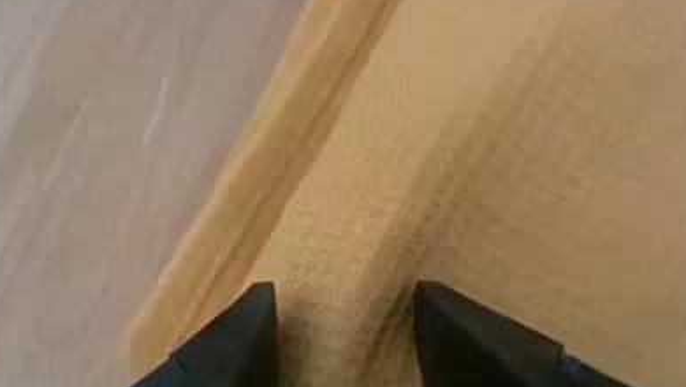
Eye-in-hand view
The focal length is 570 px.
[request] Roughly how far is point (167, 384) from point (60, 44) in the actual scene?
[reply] 16.2cm.
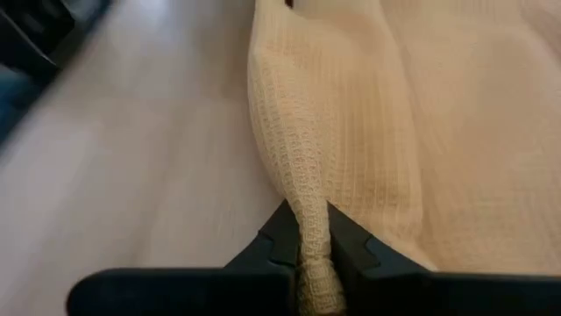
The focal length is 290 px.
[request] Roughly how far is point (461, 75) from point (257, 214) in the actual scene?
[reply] 14.5cm.
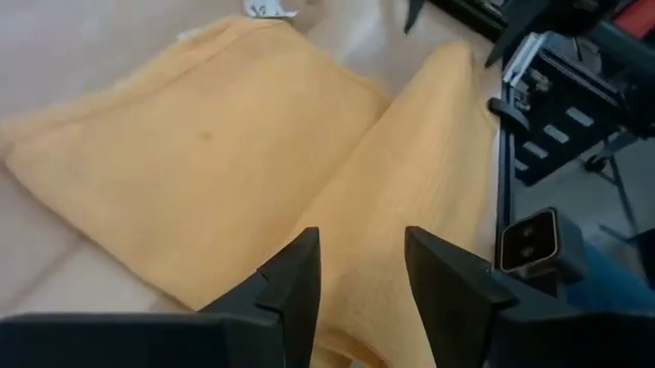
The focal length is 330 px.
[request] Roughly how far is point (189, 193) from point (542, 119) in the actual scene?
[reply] 65.1cm.
